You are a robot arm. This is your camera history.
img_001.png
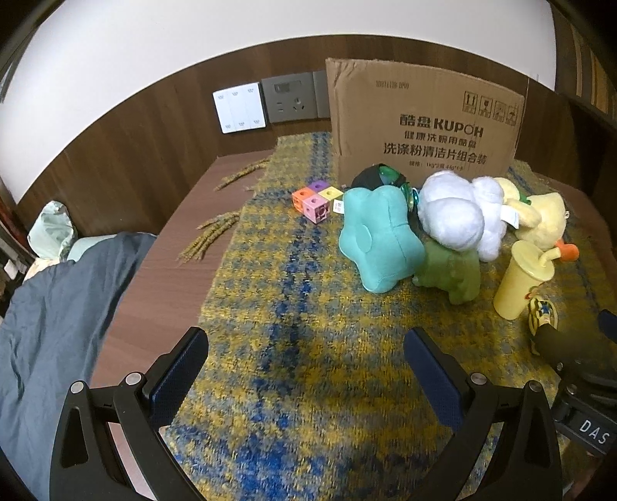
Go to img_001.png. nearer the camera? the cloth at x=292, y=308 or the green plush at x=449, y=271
green plush
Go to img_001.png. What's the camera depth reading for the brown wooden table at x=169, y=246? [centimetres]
27.0
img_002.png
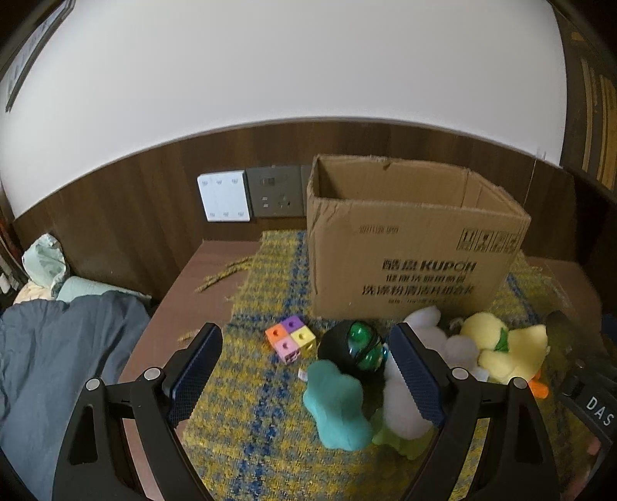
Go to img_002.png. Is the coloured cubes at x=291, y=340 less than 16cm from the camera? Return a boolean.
false
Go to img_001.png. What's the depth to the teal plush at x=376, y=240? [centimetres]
15.3
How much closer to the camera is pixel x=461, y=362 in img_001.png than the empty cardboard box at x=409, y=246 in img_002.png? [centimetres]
6.7
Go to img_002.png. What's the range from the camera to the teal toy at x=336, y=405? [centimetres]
14.2
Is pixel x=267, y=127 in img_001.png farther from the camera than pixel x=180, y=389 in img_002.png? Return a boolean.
true
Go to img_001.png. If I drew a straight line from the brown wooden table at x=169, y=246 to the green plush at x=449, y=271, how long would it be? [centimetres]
30.4
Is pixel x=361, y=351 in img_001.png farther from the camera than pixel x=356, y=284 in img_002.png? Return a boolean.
false
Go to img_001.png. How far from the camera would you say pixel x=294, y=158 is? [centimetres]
34.7
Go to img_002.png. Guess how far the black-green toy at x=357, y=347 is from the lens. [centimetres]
18.8
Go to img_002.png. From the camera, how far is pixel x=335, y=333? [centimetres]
20.3
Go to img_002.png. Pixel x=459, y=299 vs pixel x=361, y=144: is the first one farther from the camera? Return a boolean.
false
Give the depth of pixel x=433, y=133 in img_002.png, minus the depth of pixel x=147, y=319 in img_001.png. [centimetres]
6.6
